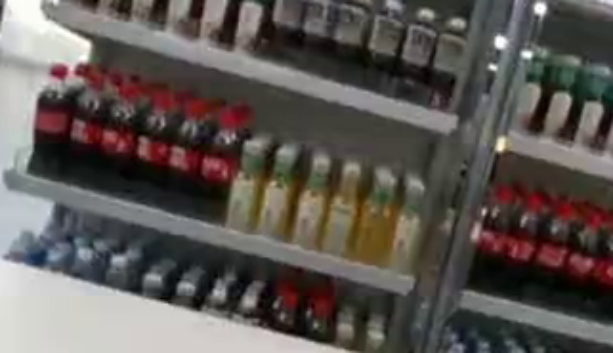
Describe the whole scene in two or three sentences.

The tilted, slightly blurry photo shows shelves stocked with rows of bottled drinks, like a store display or drinks cooler. Dark bottles with red caps and labels stand beside yellow drinks on the middle shelf, with more bottles above and below. A second set of shelves on the right holds more dark, red-capped bottles and some with green tops, and a plain white surface covers the lower left.

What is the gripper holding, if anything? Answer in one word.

Nothing

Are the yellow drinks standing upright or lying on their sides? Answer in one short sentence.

The yellow drinks are standing upright in a row.

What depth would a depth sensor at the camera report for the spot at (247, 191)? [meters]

1.37

